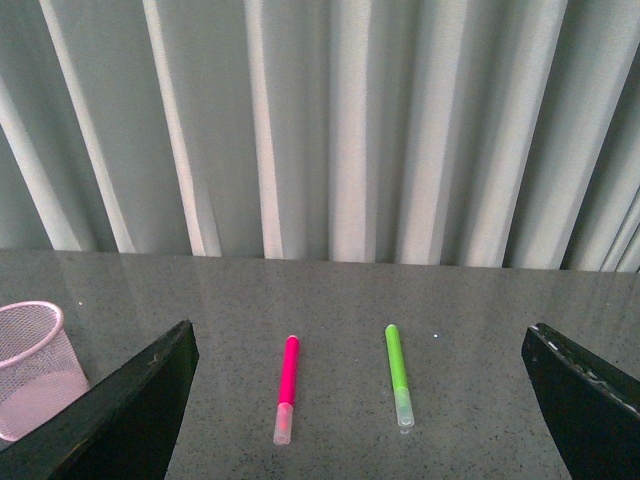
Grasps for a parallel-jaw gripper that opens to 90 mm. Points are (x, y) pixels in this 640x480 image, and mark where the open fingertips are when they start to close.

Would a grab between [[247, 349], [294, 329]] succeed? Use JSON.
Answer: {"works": false, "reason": "misses"}

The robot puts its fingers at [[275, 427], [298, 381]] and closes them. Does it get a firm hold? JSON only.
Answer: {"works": false, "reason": "too_narrow"}

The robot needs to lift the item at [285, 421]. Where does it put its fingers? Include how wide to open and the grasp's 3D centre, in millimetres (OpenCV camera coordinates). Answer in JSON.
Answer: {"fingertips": [[272, 384], [305, 384]], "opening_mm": 36, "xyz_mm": [-33, 148, 420]}

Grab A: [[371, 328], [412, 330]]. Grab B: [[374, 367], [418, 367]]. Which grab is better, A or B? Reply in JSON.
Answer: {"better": "B", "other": "slips"}

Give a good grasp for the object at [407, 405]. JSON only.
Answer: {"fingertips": [[380, 372], [413, 373]]}

